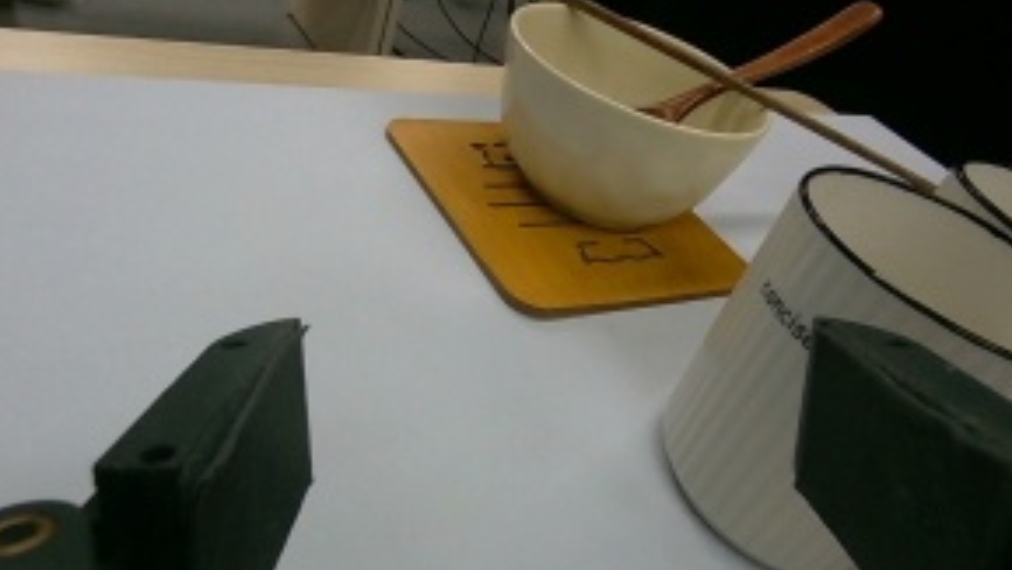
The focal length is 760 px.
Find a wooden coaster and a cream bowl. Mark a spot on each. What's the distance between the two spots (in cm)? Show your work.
Wooden coaster: at (562, 267), depth: about 30.7 cm
Cream bowl: at (625, 169), depth: about 30.0 cm
Offset in the image plane: about 4.6 cm
Depth offset = 30.7 - 30.0 = 0.7 cm
Straight-line distance = sqrt(offset in the image plane^2 + depth offset^2) = sqrt(4.6^2 + 0.7^2) = 4.7 cm
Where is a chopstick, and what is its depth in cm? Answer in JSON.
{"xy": [719, 75], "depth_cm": 33.4}
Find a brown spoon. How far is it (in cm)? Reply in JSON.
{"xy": [856, 19], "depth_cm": 35.8}
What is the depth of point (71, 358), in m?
0.205
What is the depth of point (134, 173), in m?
0.275
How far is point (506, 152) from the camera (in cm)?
37.0
